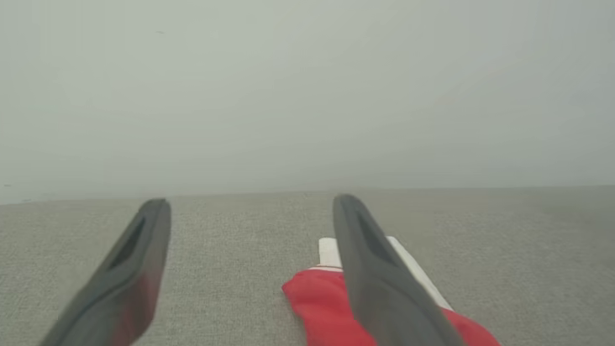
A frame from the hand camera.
Depth of the spot at (324, 213) from the viewer?
Options: 0.447 meters | 0.267 meters
0.447 meters
How far off is the spot at (330, 11) from whoever took this picture?
Options: 0.574 meters | 0.091 meters | 0.168 meters | 0.310 meters
0.574 meters
Which sits further from the lens, the spot at (347, 228) or the spot at (512, 179)?
Options: the spot at (347, 228) | the spot at (512, 179)
the spot at (512, 179)
I'm trying to figure out if the spot at (22, 175) or the spot at (474, 240) is closer to the camera. Which?
Options: the spot at (22, 175) | the spot at (474, 240)
the spot at (474, 240)
What depth does the camera see the spot at (247, 116) at?
Options: 1.102 meters | 0.350 meters | 0.621 meters | 0.197 meters
0.621 meters
